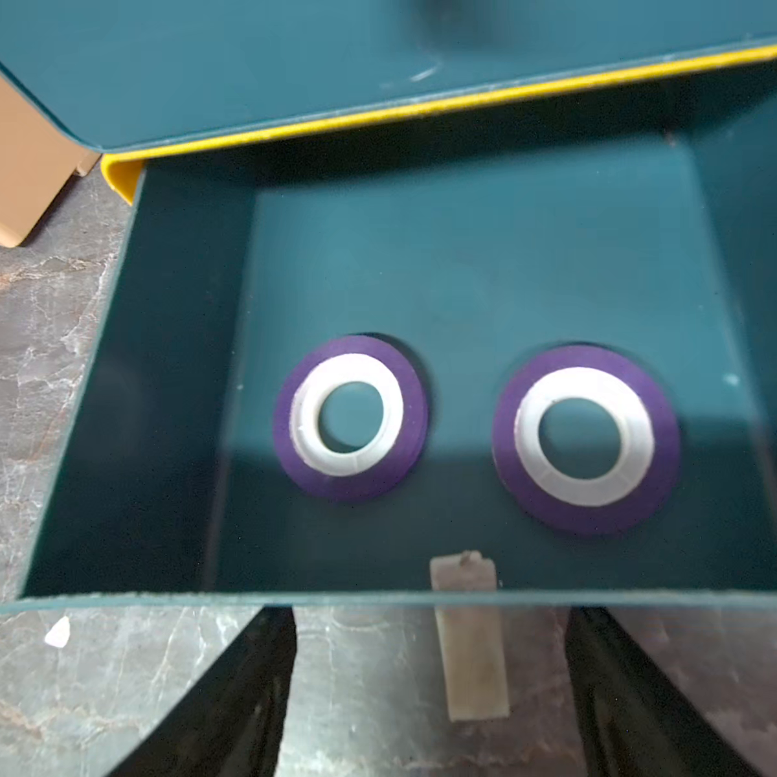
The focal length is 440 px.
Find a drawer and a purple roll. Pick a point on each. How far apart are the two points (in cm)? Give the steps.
Drawer: at (658, 219), depth ≈ 16.0 cm
Purple roll: at (355, 476), depth ≈ 14.1 cm
Gap in the image plane ≈ 13.7 cm
Depth gap = 16.0 - 14.1 = 1.9 cm
Total distance = sqrt(gap in the image plane^2 + depth gap^2) = sqrt(13.7^2 + 1.9^2) = 13.8 cm
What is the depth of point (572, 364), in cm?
14.3
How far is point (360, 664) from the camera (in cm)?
13.1
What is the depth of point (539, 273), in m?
0.161
